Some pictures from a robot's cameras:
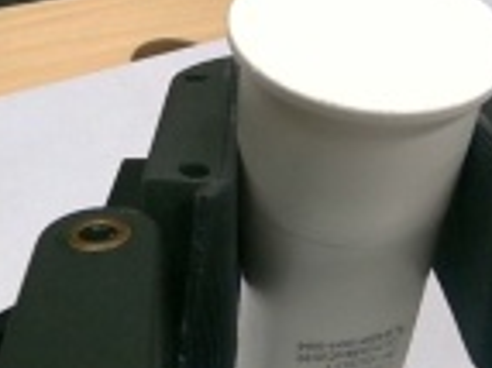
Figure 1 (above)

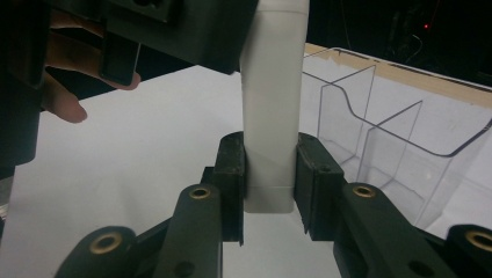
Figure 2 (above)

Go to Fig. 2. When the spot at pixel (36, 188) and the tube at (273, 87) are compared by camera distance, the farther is the spot at pixel (36, 188).
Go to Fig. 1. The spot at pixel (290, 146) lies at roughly eight centimetres from the camera.
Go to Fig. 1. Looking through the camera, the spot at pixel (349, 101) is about seven centimetres away.
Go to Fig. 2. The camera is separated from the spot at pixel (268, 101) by eight centimetres.
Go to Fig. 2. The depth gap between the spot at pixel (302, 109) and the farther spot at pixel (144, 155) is eight centimetres.
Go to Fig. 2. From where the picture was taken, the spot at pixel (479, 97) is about fifteen centimetres away.
